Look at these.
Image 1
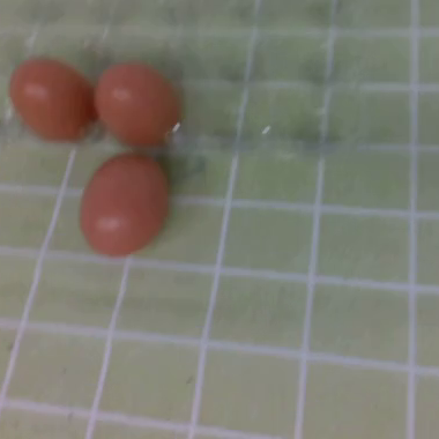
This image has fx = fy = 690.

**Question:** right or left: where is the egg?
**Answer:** left

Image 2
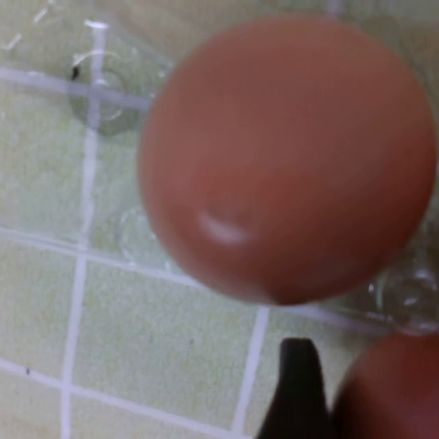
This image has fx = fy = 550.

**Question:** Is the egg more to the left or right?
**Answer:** right

